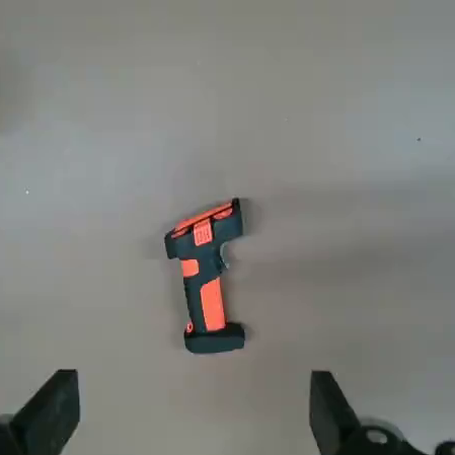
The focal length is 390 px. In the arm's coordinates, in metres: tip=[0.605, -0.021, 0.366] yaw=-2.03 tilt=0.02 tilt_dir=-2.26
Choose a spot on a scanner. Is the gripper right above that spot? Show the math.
Scanner: at (205, 276)
Going straight down, the gripper lands at: (210, 254)
Offset right in the image ≈ -0.007 m
Offset up in the image ≈ -0.028 m
Image right, in the arm's axes = (cos(yaw), sin(yaw)) = (cos(-2.03), sin(-2.03)) = (-0.443, -0.896)
Image up, in the arm's axes = (-sin(yaw), cos(yaw)) = (0.896, -0.443)
Move = offset right * image right + offset up * image up = -0.007 * (-0.443, -0.896) + (-0.028) * (0.896, -0.443) = (-0.022, 0.019) m
Goal = tip + move = (0.605, -0.021) + (-0.022, 0.019) = (0.583, -0.002) m
Distance to move = sqrt((-0.022)^2 + 0.019^2) = 0.029 m
Lined up (within 0.02 m)? 0.029 >= 0.02, so no
